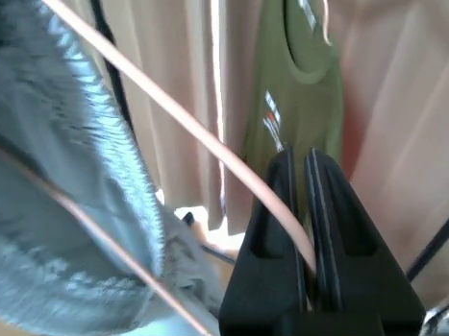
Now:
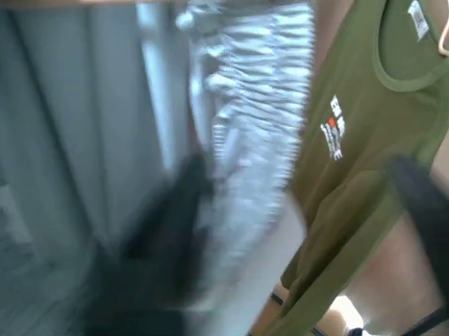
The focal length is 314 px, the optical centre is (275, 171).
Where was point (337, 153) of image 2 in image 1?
[279, 145]
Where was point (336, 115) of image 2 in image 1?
[273, 110]
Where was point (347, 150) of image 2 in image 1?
[285, 140]
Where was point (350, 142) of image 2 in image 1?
[285, 133]
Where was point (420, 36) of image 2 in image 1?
[312, 29]
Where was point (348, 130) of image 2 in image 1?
[282, 122]
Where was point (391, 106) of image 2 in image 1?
[308, 97]
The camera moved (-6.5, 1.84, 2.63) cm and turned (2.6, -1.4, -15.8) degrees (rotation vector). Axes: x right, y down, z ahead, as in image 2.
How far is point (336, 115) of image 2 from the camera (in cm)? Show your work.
In image 1: (273, 110)
Lens distortion: small
Corrected for the turn = (273, 110) rotated by (-2.6, 1.4, 15.8) degrees = (295, 127)
Parallax in x = 295 − 336 = -41 px
Pixels from centre = 295 − 275 = 20 px
Depth = (focal length × move right − pixels from centre × move ahead) ÷ parallax = (314 × (-6.5) − 20 × 2.63) ÷ (-41) = (-2041 − 52.6) ÷ (-41) = -2093.6 ÷ (-41) = 51.1 cm
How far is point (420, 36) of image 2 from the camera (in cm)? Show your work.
In image 1: (312, 29)
Lens distortion: small
Corrected for the turn = (312, 29) rotated by (-2.6, 1.4, 15.8) degrees = (354, 61)
Parallax in x = 354 − 420 = -66 px
Pixels from centre = 354 − 275 = 79 px
Depth = (focal length × move right − pixels from centre × move ahead) ÷ parallax = (314 × (-6.5) − 79 × 2.63) ÷ (-66) = (-2041 − 207.77) ÷ (-66) = -2248.77 ÷ (-66) = 34.1 cm
